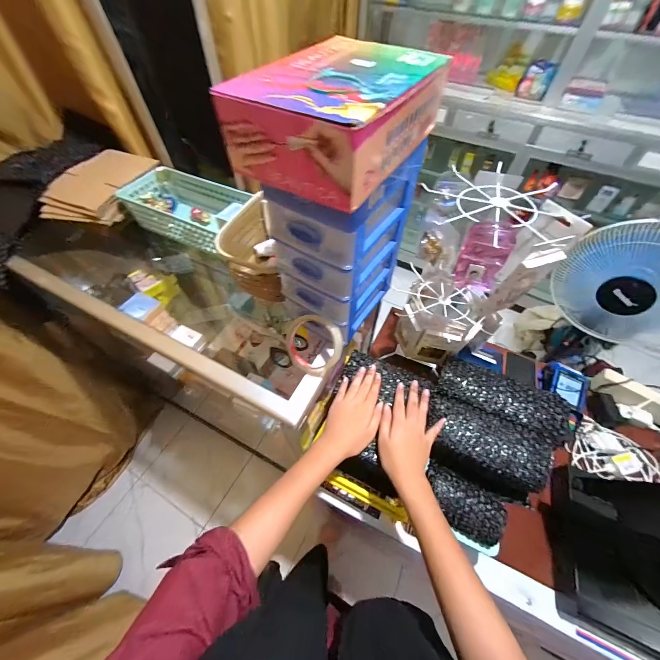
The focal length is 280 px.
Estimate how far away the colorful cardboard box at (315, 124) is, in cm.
28.4
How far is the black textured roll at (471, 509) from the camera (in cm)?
48.6
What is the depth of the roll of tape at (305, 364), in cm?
45.5
